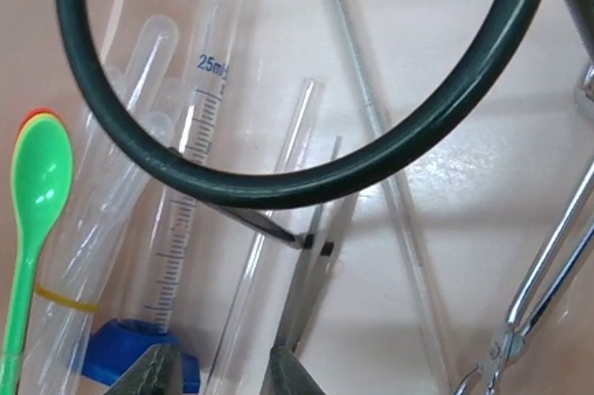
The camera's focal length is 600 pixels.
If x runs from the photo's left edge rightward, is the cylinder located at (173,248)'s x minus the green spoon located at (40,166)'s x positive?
Yes
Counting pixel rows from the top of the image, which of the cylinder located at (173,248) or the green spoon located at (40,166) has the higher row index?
The cylinder
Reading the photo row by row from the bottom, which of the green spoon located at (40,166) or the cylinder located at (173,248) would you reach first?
The cylinder
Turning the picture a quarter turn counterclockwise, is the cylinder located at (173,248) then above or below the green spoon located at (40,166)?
Above
